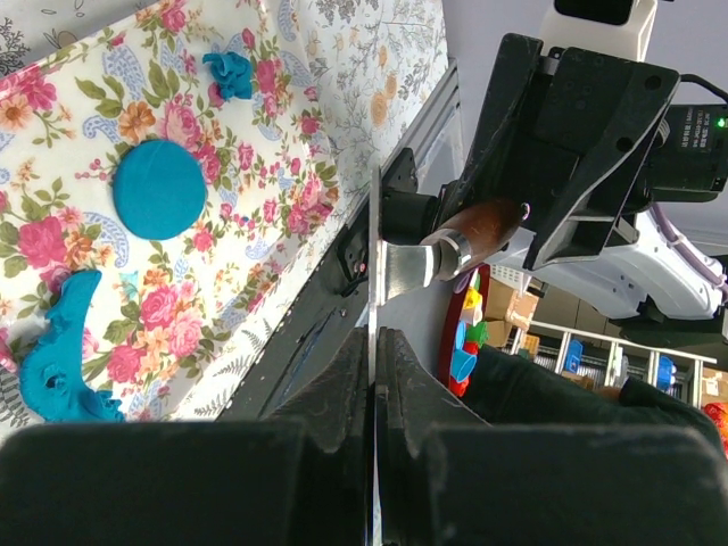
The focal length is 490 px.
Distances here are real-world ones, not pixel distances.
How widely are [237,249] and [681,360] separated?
13.902 ft

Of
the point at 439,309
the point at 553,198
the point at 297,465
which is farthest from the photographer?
the point at 439,309

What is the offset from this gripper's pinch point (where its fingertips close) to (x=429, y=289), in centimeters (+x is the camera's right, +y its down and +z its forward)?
(10.6, 0.8, 67.1)

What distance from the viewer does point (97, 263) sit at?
11.11 inches

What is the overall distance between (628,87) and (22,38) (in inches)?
11.42

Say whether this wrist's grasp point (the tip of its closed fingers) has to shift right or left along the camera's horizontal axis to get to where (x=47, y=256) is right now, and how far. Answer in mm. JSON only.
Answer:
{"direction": "left", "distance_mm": 168}

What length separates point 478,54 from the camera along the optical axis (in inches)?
28.48

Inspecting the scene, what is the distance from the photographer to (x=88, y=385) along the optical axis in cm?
29.0

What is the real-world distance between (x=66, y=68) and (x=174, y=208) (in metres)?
0.095

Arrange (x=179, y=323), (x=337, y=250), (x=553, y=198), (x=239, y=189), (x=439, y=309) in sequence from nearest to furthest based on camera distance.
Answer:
(x=553, y=198) < (x=179, y=323) < (x=239, y=189) < (x=337, y=250) < (x=439, y=309)

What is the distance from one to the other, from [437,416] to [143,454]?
54 millimetres

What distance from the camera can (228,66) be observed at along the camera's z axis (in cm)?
31.9

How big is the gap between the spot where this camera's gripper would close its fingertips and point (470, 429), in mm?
116

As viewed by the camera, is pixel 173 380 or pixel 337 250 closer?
pixel 173 380

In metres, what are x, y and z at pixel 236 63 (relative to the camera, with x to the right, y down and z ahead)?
(-0.084, -0.138, 0.327)

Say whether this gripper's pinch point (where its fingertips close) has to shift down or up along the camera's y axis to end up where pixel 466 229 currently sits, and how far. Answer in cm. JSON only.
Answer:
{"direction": "up", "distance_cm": 4.0}

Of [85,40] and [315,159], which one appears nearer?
[85,40]

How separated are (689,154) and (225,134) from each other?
31.1 cm

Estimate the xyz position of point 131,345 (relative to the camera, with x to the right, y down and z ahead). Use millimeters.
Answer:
(-146, 46, 312)

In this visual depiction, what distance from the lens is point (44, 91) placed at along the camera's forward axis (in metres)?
0.244

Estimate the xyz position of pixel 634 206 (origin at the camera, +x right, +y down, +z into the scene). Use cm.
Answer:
(19.8, -4.9, 34.8)

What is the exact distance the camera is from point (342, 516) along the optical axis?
56 mm

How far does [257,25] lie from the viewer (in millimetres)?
361

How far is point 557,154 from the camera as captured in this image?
0.263m

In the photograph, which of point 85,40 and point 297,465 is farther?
point 85,40

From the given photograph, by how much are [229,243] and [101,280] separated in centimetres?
10.4

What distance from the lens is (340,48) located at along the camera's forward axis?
467 millimetres
